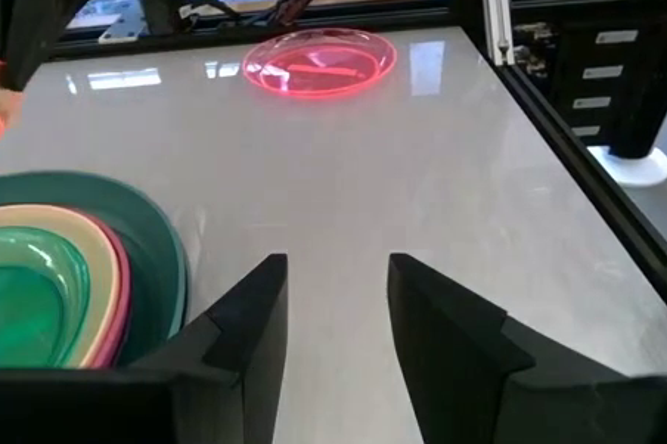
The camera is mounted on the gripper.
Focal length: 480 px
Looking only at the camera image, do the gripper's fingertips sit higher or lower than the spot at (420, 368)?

Higher

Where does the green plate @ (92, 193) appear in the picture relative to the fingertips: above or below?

Above

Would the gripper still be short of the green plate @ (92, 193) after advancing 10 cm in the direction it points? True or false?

true

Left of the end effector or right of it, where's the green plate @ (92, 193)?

Left!

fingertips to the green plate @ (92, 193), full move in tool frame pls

13.8 cm left, 5.1 cm down and 18.8 cm forward

